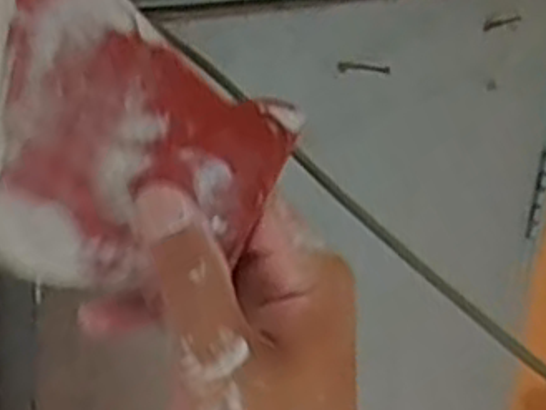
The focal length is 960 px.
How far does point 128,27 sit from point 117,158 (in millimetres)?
48

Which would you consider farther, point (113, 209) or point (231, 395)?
point (113, 209)

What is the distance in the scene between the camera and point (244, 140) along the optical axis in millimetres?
305

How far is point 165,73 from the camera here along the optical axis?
30.1 centimetres

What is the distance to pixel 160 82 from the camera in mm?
303

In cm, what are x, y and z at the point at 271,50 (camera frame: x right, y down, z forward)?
(-0.1, -8.7, 53.8)

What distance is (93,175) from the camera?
0.331 meters

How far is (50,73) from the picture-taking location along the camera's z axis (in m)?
0.314

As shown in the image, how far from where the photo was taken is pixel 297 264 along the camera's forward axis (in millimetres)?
319

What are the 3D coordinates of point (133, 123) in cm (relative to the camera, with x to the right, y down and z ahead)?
(-4.5, -2.6, 31.4)

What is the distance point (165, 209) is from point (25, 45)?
0.068 m

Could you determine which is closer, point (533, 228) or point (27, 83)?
point (27, 83)

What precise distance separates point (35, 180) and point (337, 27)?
1.048 feet

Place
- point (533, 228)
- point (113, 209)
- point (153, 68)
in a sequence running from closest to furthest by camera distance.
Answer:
point (153, 68) → point (113, 209) → point (533, 228)

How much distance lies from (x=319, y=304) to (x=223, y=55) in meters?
0.210

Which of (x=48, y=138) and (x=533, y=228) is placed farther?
(x=533, y=228)

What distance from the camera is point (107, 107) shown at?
1.030 ft

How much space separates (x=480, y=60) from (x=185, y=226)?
0.590m

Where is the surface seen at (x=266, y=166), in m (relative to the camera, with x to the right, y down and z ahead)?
(-0.002, -0.012, 0.310)

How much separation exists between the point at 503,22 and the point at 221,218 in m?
0.582

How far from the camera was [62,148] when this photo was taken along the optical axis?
0.329 metres

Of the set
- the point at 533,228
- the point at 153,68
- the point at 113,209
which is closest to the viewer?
the point at 153,68

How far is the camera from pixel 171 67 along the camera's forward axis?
0.984ft
